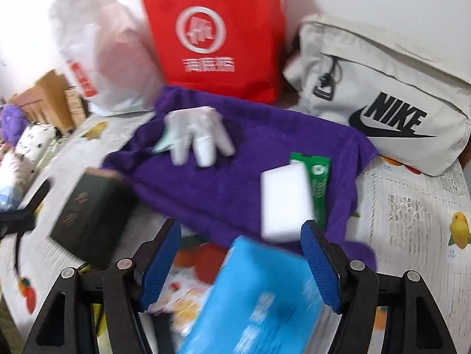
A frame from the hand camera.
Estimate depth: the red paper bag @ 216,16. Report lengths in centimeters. roughly 25.7 centimeters
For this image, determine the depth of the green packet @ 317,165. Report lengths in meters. roughly 0.273 meters
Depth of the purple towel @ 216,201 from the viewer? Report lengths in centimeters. roughly 25.6 centimeters
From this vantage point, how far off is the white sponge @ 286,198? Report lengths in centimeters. roughly 20.8 centimeters
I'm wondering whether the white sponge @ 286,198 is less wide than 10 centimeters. yep
